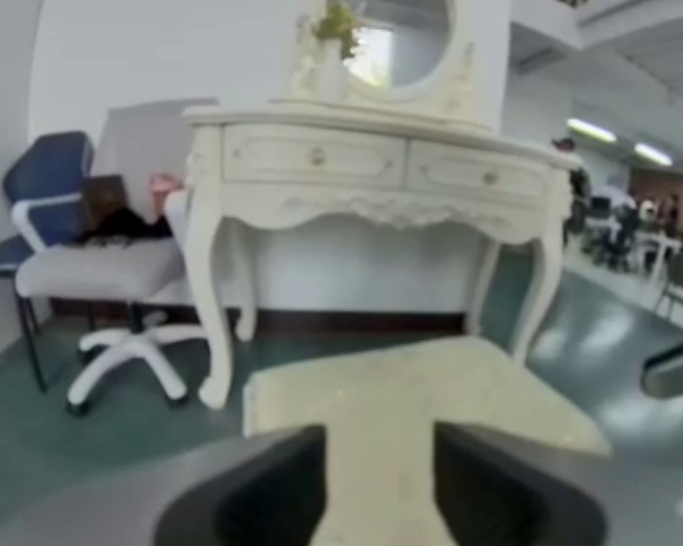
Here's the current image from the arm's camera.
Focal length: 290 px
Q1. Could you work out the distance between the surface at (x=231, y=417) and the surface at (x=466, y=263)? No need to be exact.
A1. Around 101 cm

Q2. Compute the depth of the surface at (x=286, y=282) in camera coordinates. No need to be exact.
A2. Around 114 cm

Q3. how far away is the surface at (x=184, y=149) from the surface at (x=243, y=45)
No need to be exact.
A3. Around 40 cm

